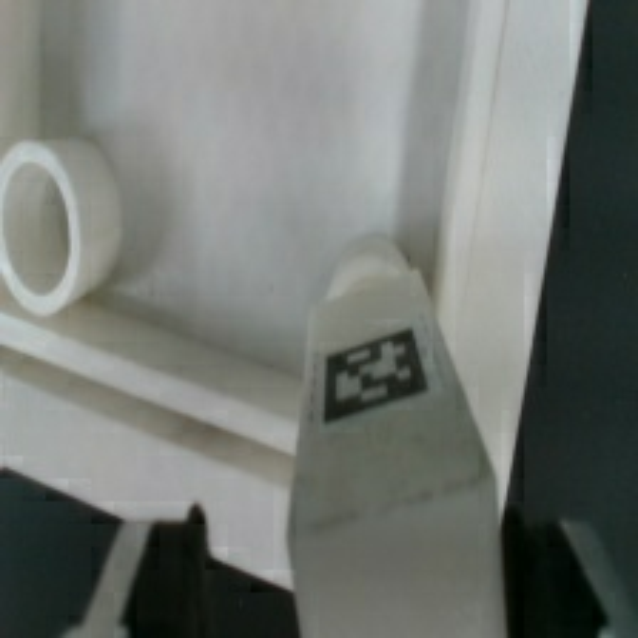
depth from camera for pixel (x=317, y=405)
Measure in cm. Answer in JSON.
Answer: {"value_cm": 9.8}
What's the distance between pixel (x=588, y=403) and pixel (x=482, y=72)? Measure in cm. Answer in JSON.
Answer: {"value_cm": 8.2}
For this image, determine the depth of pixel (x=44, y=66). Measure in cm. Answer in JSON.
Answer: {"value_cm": 17.2}
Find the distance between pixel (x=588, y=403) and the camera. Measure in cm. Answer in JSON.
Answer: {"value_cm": 16.1}
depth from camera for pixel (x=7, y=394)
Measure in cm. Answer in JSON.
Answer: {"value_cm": 15.9}
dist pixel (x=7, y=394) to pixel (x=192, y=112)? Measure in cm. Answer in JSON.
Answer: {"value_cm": 8.6}
